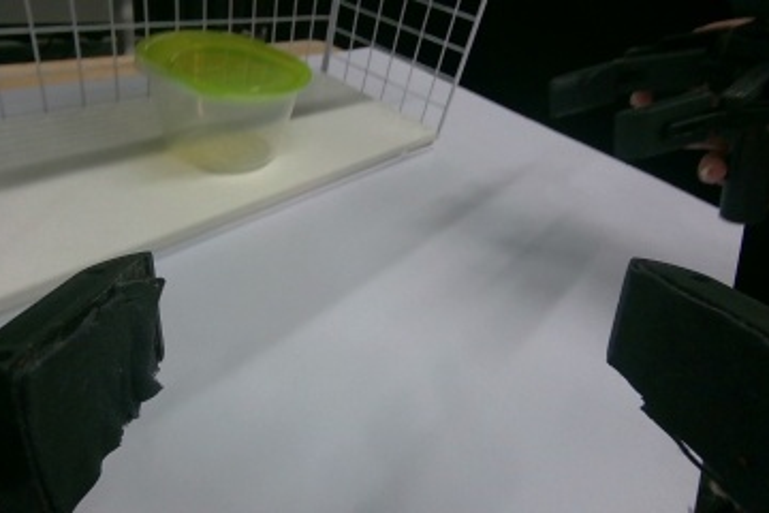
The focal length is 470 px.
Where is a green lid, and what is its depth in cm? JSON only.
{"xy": [229, 67], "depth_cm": 30.9}
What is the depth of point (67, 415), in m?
0.06
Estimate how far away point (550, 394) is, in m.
0.24
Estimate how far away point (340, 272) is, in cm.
27.8
